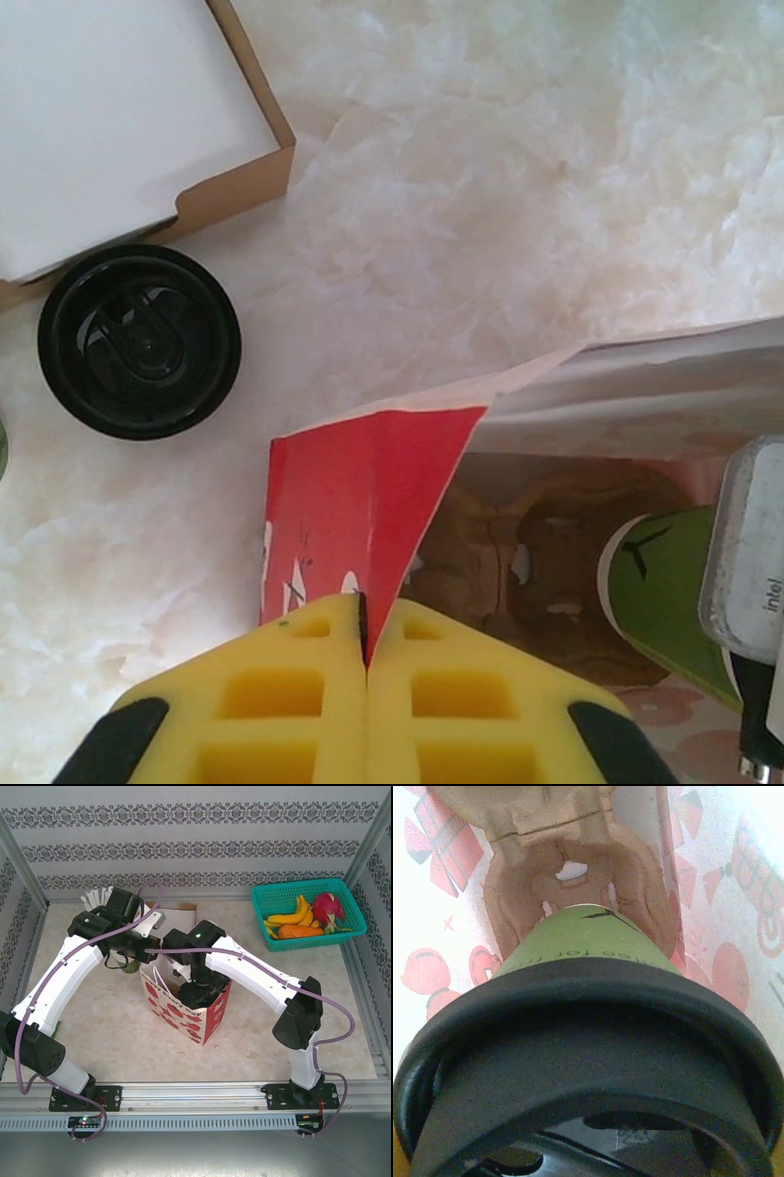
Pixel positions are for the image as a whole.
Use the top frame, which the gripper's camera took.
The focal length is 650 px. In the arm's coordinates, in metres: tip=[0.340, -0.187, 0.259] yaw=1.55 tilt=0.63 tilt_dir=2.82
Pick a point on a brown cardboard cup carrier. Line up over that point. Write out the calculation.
Brown cardboard cup carrier: at (536, 547)
Where the gripper would land: (265, 527)
Error right in the image ≈ 0.135 m
Error up in the image ≈ -0.009 m
Image right, in the arm's axes = (cos(yaw), sin(yaw)) = (cos(1.55), sin(1.55)) = (0.021, 1.000)
Image up, in the arm's axes = (-sin(yaw), cos(yaw)) = (-1.000, 0.021)
Move = error right · image right + error up · image up = 0.135 · (0.021, 1.000) + (-0.009) · (-1.000, 0.021) = (0.012, 0.135) m
Target = tip + move = (0.340, -0.187) + (0.012, 0.135) = (0.352, -0.052) m
Distance to move = √(0.012² + 0.135²) = 0.136 m
Lined up before the move (within 0.02 m)? 0.136 ≥ 0.02, so no
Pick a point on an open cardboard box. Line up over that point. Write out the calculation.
Open cardboard box: at (48, 132)
Where the gripper would land: (265, 527)
Error right in the image ≈ -0.110 m
Error up in the image ≈ 0.185 m
Image right, in the arm's axes = (cos(yaw), sin(yaw)) = (cos(1.55), sin(1.55)) = (0.021, 1.000)
Image up, in the arm's axes = (-sin(yaw), cos(yaw)) = (-1.000, 0.021)
Move = error right · image right + error up · image up = -0.110 · (0.021, 1.000) + 0.185 · (-1.000, 0.021) = (-0.187, -0.106) m
Target = tip + move = (0.340, -0.187) + (-0.187, -0.106) = (0.153, -0.293) m
Distance to move = √((-0.187)² + (-0.106)²) = 0.215 m
Lined up before the move (within 0.02 m)? 0.215 ≥ 0.02, so no
